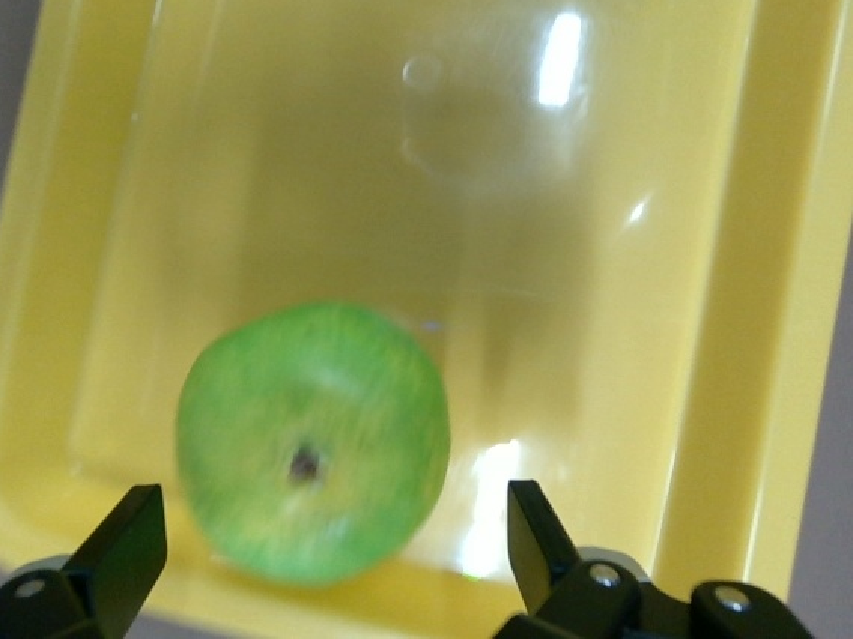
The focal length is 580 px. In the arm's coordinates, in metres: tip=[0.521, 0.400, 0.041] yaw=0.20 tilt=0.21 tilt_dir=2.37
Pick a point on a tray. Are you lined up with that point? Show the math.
Tray: at (740, 295)
Going straight down, the gripper lands at: (336, 492)
Offset right in the image ≈ 0.125 m
Offset up in the image ≈ 0.054 m
Image right, in the arm's axes = (cos(yaw), sin(yaw)) = (cos(0.20), sin(0.20)) = (0.980, 0.199)
Image up, in the arm's axes = (-sin(yaw), cos(yaw)) = (-0.199, 0.980)
Move = offset right × image right + offset up × image up = 0.125 × (0.980, 0.199) + 0.054 × (-0.199, 0.980) = (0.112, 0.078) m
Target = tip + move = (0.521, 0.400) + (0.112, 0.078) = (0.633, 0.478) m
Length of the move = √(0.112² + 0.078²) = 0.136 m
Lined up (within 0.02 m)? 0.136 ≥ 0.02, so no
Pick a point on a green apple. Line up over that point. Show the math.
Green apple: at (315, 441)
Going straight down, the gripper lands at: (336, 492)
Offset right in the image ≈ 0.001 m
Offset up in the image ≈ 0.020 m
Image right, in the arm's axes = (cos(yaw), sin(yaw)) = (cos(0.20), sin(0.20)) = (0.980, 0.199)
Image up, in the arm's axes = (-sin(yaw), cos(yaw)) = (-0.199, 0.980)
Move = offset right × image right + offset up × image up = 0.001 × (0.980, 0.199) + 0.020 × (-0.199, 0.980) = (-0.003, 0.020) m
Target = tip + move = (0.521, 0.400) + (-0.003, 0.020) = (0.518, 0.420) m
Length of the move = √((-0.003)² + 0.020²) = 0.02022 m
Lined up before moving (within 0.02 m)? 0.02022 ≥ 0.02, so no
